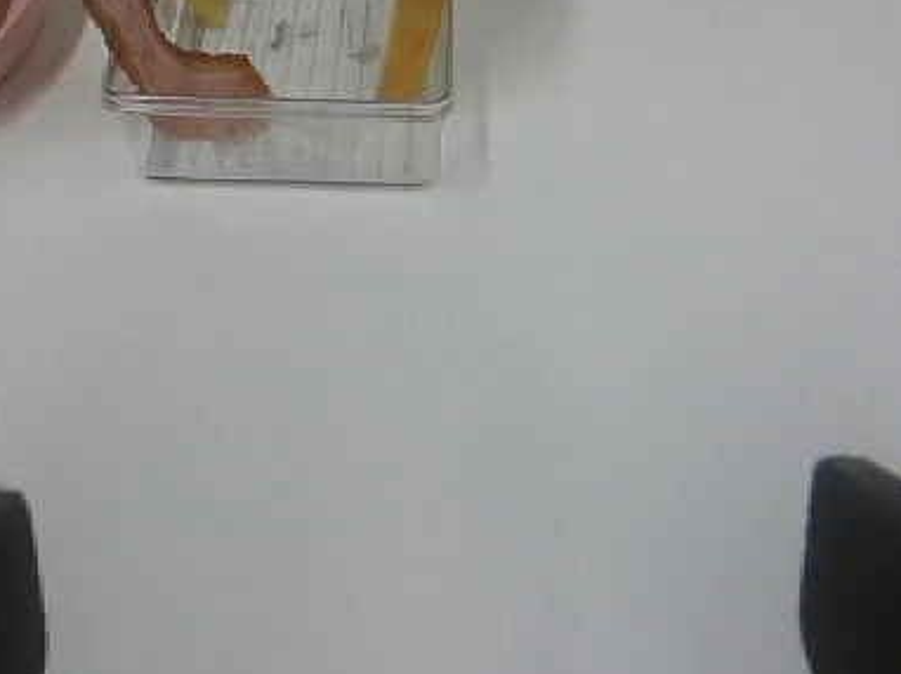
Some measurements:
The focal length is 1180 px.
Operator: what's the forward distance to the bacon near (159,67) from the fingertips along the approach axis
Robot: About 13.9 inches.
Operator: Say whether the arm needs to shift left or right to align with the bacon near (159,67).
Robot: Left.
